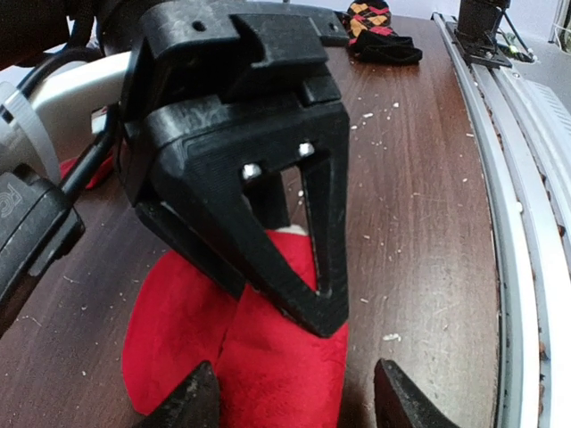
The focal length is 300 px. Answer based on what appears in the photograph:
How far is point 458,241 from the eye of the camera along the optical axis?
0.146m

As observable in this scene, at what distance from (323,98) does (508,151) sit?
0.623ft

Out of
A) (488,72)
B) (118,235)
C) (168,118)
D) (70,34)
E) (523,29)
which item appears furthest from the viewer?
(523,29)

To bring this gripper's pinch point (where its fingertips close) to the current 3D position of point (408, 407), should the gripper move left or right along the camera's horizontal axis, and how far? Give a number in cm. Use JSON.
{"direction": "right", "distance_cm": 2.8}

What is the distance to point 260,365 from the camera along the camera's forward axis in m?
0.090

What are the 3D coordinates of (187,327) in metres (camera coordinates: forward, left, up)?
(0.122, 0.047, -0.046)

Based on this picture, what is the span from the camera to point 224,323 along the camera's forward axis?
0.403 feet

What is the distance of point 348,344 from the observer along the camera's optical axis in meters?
0.120

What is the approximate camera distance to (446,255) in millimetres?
142

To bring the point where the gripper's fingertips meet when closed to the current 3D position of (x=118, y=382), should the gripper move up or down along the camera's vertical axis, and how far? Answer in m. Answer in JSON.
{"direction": "down", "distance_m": 0.025}

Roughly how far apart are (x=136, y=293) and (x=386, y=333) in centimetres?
12.9

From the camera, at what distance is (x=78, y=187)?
0.070 metres

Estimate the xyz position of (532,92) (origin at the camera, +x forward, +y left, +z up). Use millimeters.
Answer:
(246, -273, 149)

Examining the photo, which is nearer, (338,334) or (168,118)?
(168,118)

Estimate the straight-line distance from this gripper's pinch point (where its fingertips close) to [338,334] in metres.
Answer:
0.021

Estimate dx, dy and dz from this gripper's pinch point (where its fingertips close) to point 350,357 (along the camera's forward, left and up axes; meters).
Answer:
(0.024, -0.023, -0.005)

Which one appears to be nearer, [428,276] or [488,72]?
[428,276]

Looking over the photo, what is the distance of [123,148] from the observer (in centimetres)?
8.5

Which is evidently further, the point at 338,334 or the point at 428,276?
the point at 428,276

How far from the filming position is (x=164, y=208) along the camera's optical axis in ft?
0.341

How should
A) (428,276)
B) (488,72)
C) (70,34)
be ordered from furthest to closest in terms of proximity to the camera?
(488,72)
(428,276)
(70,34)

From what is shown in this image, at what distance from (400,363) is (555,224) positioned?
0.140 metres

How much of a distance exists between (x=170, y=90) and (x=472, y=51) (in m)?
0.410

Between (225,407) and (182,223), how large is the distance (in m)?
0.068

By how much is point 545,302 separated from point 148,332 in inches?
7.88

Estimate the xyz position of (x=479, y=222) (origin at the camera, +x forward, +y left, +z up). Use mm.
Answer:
(152, -109, 0)

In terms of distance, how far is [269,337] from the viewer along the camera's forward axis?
0.306 ft
